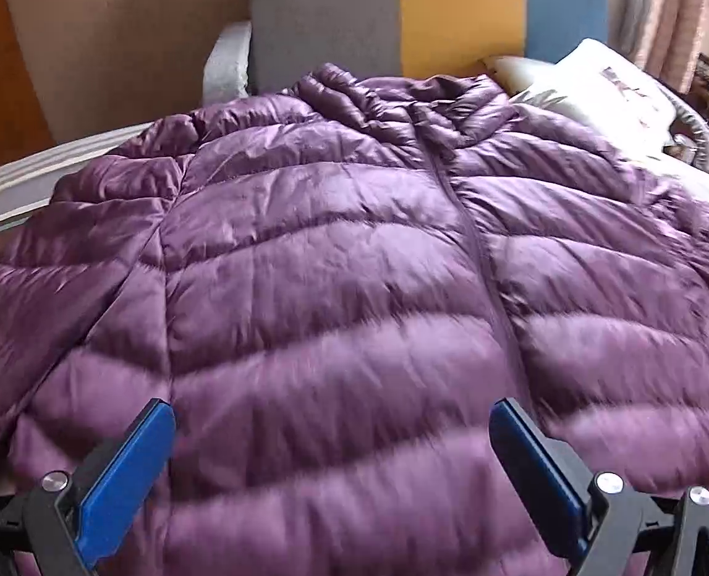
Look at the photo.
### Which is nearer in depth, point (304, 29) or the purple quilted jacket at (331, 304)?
Looks like the purple quilted jacket at (331, 304).

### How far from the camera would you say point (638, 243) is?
198 mm.

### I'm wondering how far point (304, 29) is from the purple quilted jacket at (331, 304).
roughly 886 mm

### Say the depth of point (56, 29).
About 776 mm from the camera.

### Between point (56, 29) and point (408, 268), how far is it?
Looks like 1513 mm.

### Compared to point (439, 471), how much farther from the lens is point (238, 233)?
The gap is 63 mm.

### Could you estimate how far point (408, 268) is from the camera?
164 mm from the camera.

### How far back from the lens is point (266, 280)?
Roughly 153 mm from the viewpoint.

